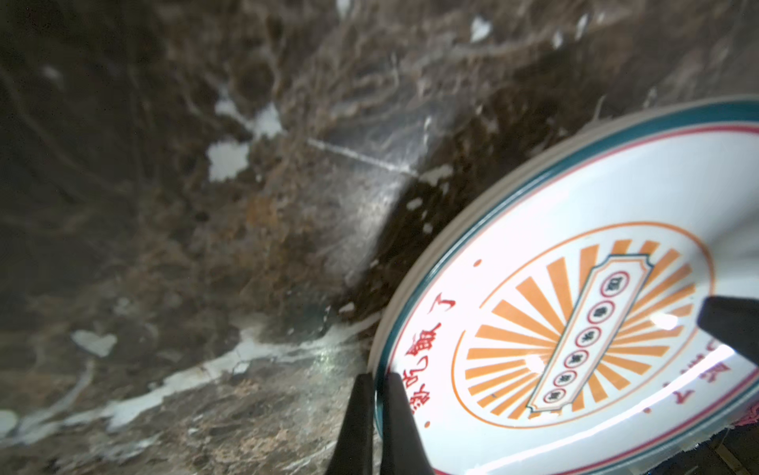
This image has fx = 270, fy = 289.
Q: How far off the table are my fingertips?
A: 0.7 in
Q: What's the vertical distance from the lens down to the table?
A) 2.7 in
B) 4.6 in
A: A
